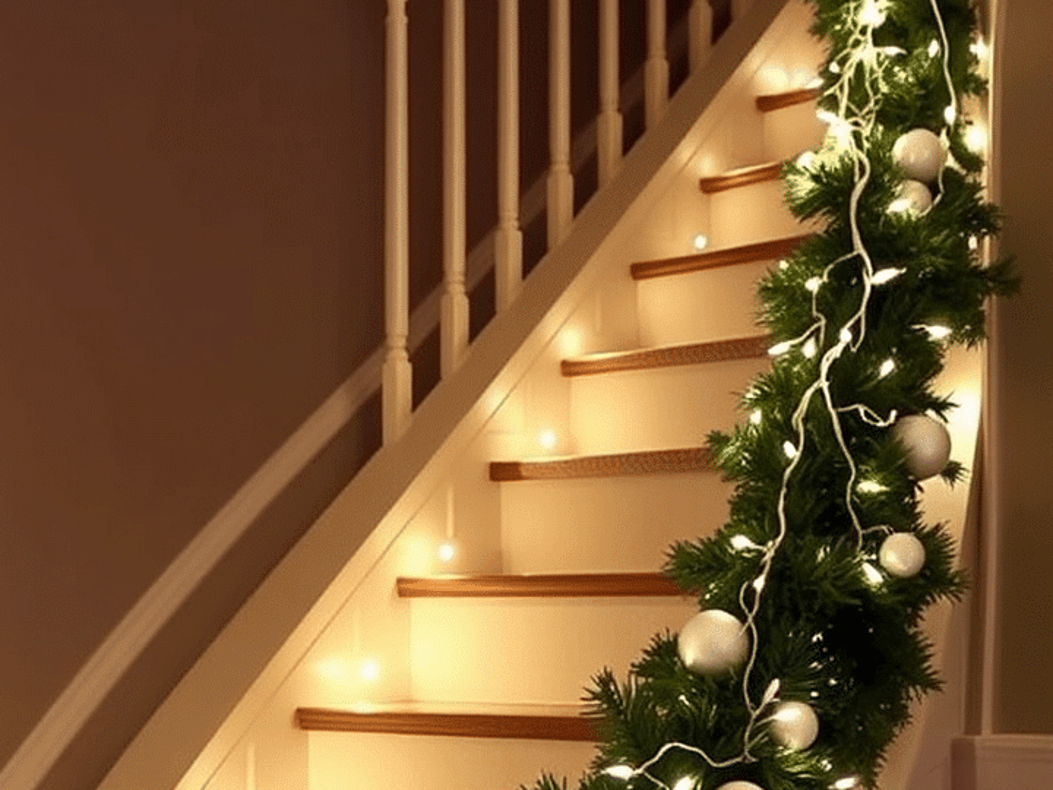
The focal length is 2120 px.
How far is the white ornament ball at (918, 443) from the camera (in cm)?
233.2
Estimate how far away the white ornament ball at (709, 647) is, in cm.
214.3
